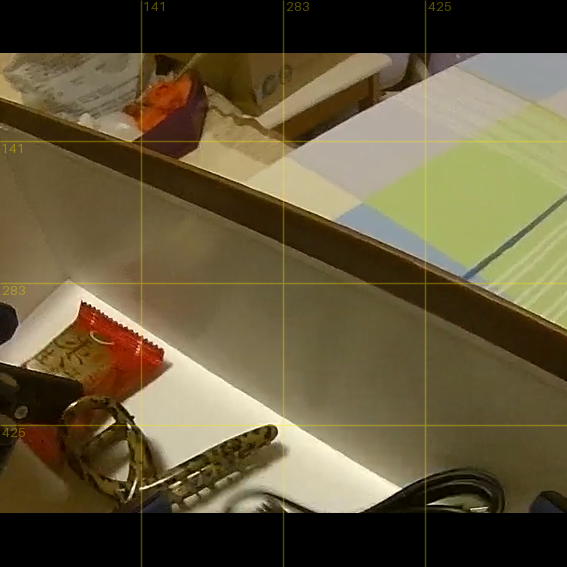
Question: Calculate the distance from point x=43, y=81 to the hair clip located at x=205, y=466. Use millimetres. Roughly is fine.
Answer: 859 mm

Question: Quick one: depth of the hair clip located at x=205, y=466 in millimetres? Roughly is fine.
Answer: 200 mm

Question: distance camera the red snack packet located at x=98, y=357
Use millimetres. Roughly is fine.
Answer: 229 mm

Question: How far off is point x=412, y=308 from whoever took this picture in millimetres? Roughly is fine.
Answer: 124 mm

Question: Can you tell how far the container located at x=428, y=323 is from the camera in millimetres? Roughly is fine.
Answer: 123 mm

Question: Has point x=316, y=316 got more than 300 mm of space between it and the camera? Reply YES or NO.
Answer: NO

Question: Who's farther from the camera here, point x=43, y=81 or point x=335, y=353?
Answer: point x=43, y=81

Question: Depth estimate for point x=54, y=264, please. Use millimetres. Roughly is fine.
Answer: 282 mm

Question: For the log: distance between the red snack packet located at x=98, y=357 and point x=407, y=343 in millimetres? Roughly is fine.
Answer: 146 mm

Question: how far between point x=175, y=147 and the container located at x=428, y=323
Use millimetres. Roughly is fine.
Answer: 791 mm

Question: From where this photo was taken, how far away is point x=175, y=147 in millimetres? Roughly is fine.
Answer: 855 mm

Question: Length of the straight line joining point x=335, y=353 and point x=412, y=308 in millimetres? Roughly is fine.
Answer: 41 mm

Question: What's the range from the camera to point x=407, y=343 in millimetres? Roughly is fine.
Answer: 132 mm

